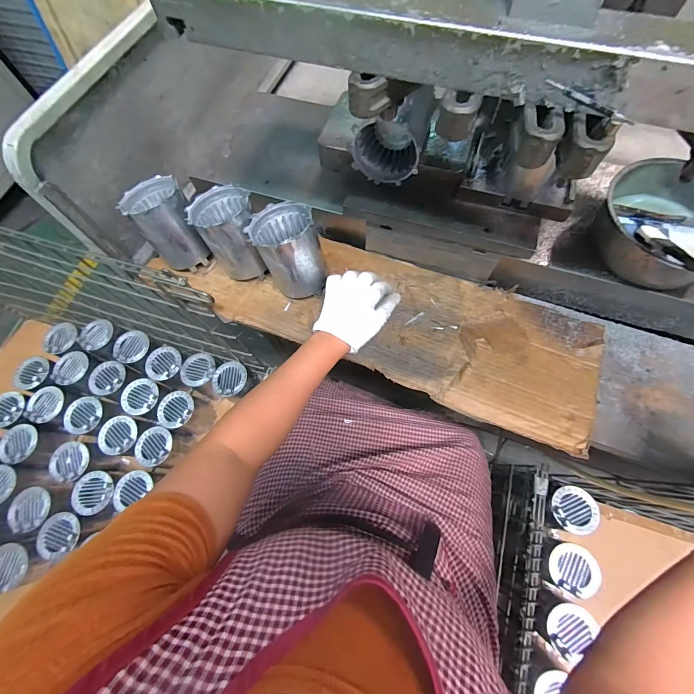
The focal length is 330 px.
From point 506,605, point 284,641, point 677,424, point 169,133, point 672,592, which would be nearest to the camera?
point 284,641

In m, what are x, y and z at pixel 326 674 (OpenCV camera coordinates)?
(-0.013, 0.204, 0.209)

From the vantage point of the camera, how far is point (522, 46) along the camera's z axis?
0.235m

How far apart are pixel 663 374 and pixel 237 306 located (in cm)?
65.5

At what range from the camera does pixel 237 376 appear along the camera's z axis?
796 millimetres

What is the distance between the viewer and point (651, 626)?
0.321m

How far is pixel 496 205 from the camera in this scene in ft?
1.600

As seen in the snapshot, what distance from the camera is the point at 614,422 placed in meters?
0.457

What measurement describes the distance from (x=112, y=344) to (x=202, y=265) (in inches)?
18.22

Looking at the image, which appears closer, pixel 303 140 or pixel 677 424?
pixel 677 424

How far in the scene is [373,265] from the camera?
0.577 meters

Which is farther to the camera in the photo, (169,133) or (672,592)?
(169,133)

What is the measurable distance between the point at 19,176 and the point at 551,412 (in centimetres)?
74.2

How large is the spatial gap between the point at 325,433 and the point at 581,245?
53.0 cm

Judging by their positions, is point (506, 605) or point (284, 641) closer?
point (284, 641)

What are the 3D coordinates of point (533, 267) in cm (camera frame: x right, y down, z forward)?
(30.0, -12.8, 53.9)

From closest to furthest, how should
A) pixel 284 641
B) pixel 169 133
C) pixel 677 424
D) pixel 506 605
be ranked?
pixel 284 641 → pixel 677 424 → pixel 169 133 → pixel 506 605

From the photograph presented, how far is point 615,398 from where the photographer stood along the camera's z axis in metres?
0.471

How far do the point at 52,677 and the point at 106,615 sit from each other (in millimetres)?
29

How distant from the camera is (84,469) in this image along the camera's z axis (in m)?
0.750

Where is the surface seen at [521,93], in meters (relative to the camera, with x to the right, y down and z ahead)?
(0.134, -0.195, 0.256)

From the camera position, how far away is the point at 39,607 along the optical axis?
18.8cm

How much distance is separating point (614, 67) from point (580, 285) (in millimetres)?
354
